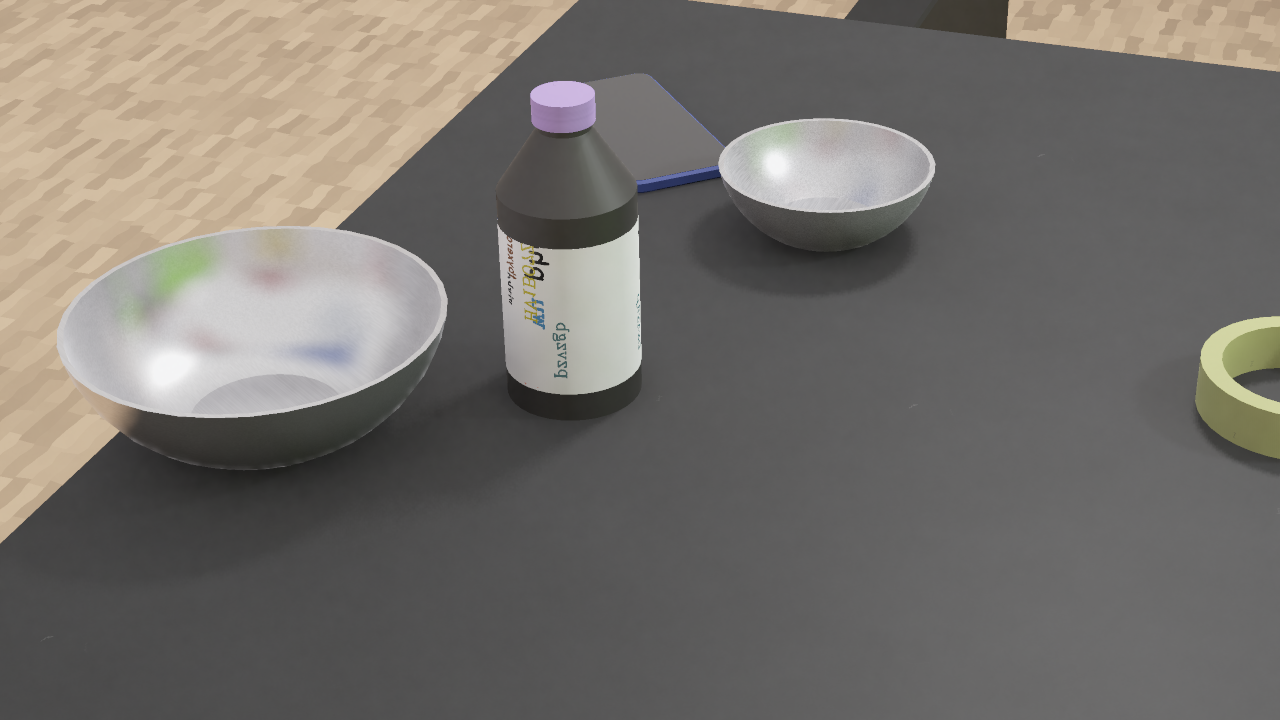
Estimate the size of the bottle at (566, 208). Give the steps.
Physical span ≈ 16.5 cm
Edges: (563, 81), (573, 420)
Apparent span = √((573 - 563)² + (420 - 81)²) = 339 px
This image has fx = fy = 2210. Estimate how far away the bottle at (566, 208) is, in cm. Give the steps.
Depth = focal length · physical span / apparent span = 2210 · 16.5 / 339 = 107.6 cm
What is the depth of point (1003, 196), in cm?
127.3
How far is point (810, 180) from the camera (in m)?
1.270
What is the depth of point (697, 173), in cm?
129.2
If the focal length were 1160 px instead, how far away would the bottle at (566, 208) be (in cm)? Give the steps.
Depth = focal length · physical span / apparent span = 1160 · 16.5 / 339 = 56.5 cm
